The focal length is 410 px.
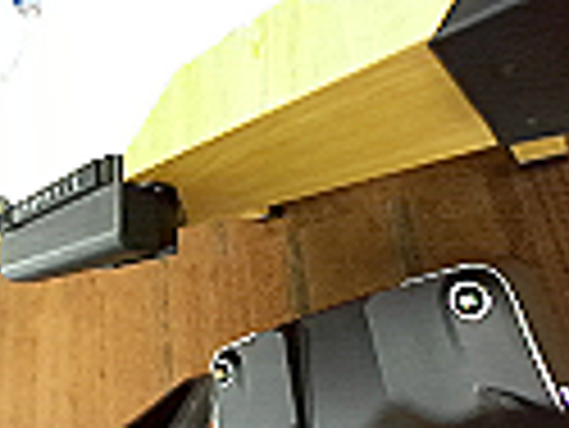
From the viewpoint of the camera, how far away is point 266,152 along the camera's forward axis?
26.2 centimetres

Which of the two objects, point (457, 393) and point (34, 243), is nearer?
point (34, 243)

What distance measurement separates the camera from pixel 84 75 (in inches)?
16.04

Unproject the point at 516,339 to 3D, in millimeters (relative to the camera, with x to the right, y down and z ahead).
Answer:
(308, 166, 547)

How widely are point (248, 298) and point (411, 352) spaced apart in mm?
670

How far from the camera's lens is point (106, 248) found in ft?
0.945

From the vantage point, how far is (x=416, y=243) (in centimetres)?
93.6

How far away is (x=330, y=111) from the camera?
21.4cm

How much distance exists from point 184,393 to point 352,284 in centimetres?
93.1

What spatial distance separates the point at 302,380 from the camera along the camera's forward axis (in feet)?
2.589

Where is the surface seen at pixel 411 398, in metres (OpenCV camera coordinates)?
(0.190, 0.276, 0.616)

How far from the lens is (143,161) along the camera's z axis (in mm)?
281

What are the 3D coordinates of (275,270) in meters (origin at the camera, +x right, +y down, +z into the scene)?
(-0.026, 0.164, 1.180)

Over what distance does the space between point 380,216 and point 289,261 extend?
0.296m

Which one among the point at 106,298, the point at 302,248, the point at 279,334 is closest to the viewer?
the point at 279,334

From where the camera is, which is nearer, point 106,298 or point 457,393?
point 457,393

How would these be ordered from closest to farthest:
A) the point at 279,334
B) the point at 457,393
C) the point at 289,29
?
1. the point at 289,29
2. the point at 457,393
3. the point at 279,334

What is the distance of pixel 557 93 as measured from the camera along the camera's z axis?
20.6 centimetres

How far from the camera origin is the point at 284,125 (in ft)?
0.742

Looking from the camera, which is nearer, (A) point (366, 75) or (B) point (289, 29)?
(A) point (366, 75)

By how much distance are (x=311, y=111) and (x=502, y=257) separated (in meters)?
0.756

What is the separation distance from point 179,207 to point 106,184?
0.244ft

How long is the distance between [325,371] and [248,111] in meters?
0.651
